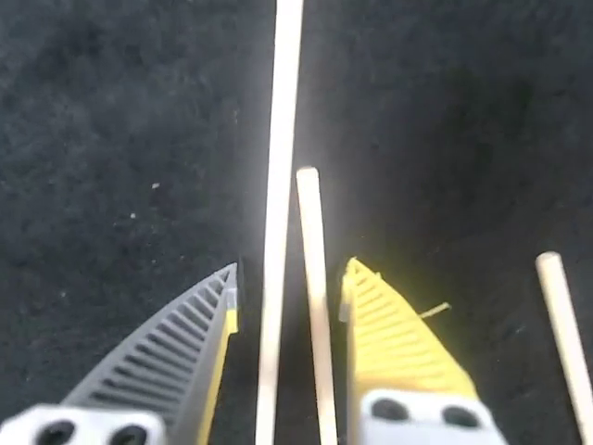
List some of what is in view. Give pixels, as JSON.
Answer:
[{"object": "long stick", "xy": [277, 186]}]

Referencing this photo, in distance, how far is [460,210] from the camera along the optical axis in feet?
0.476

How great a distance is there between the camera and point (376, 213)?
143 mm

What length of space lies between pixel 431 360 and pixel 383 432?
0.077 feet

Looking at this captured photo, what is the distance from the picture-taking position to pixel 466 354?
0.522ft

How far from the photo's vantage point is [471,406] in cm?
7.7

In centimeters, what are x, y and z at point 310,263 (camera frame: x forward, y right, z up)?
(14.4, 0.5, -1.5)

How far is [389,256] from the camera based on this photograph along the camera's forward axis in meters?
0.147

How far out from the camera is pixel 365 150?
0.137 metres

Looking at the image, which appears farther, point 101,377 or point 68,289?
point 68,289

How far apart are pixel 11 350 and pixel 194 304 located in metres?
0.076

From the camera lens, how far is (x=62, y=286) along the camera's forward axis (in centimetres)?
13.6

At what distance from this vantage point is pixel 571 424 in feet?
0.560

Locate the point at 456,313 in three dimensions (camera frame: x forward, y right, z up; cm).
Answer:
(15.4, 5.9, -3.4)

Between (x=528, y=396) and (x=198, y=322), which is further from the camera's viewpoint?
(x=528, y=396)

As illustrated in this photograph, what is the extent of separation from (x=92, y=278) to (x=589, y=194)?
0.172 m
